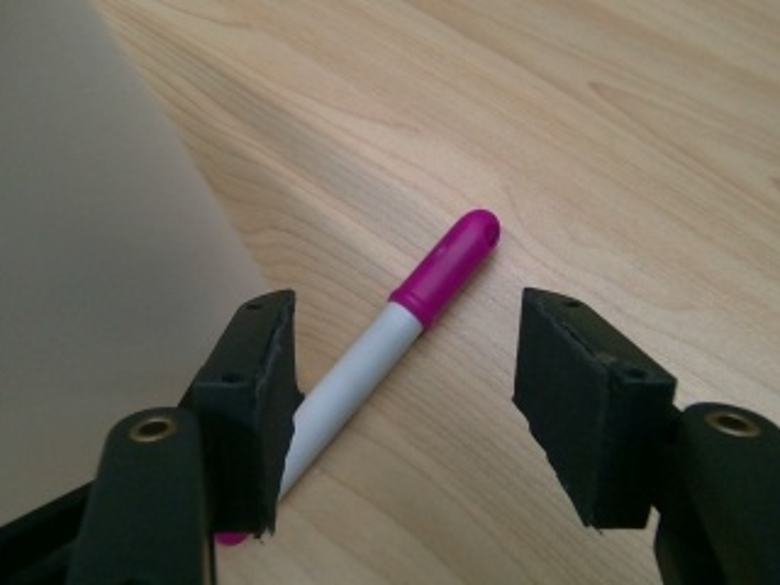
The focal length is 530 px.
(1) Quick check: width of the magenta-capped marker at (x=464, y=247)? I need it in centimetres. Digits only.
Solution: 1.5
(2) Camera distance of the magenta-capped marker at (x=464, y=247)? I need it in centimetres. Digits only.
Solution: 17.7
